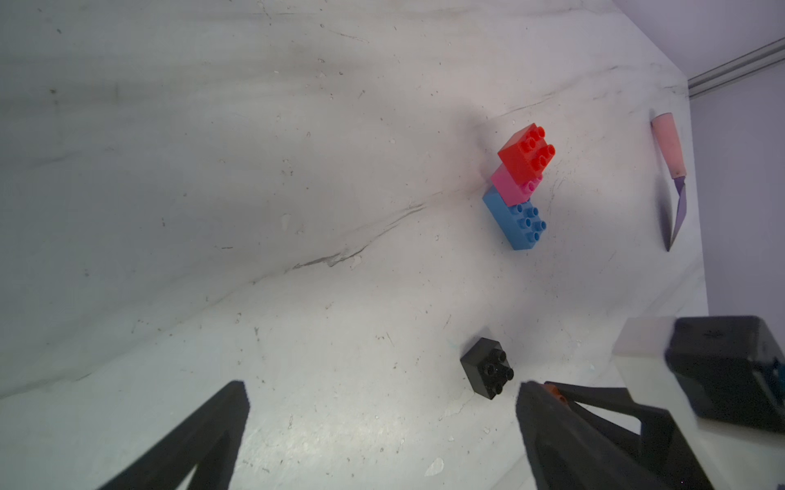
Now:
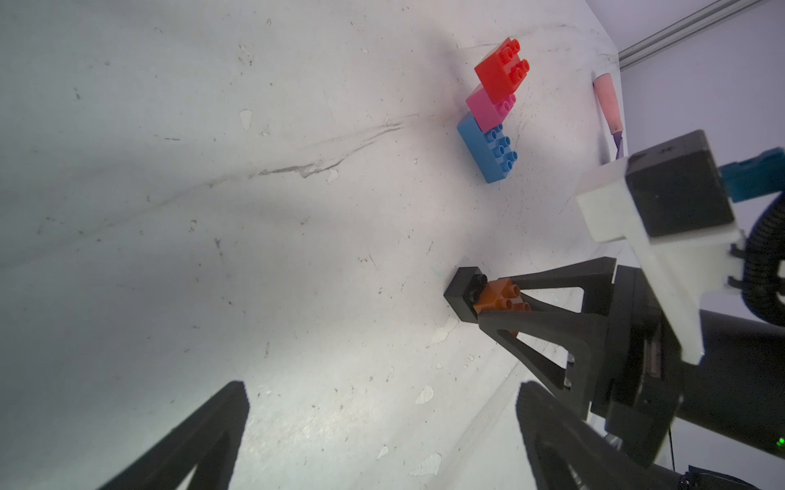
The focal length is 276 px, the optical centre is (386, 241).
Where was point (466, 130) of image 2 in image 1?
[491, 201]
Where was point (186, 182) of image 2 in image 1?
[235, 282]
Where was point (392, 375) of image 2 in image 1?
[402, 447]
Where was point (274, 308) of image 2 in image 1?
[298, 385]
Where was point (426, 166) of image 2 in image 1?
[447, 241]
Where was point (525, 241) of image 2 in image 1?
[555, 307]
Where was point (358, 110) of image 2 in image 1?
[383, 198]
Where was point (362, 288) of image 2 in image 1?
[378, 364]
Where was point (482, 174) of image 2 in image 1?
[508, 242]
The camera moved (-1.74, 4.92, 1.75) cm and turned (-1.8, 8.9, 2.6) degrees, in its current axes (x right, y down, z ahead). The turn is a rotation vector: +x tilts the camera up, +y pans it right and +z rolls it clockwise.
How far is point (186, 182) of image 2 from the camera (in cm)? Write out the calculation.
Match in image 1: (235, 282)
Lens distortion: small
Without the rotation = (235, 282) rotated by (1.8, -8.9, -2.6) degrees = (177, 286)
Shift in y = 286 - 182 = 104 px
Pixels from centre = 286 - 241 = 45 px
Depth = (focal length * move down - pixels from centre * move ahead) / shift = (276 * 4.92 - 45 * 1.75) / 104 = (1357.92 - 78.75) / 104 = 1279.17 / 104 = 12.3 cm
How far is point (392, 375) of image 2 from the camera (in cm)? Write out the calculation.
Match in image 1: (402, 447)
Lens distortion: small, but non-square pixels can throw off triangulation
Depth ~ 18.8 cm
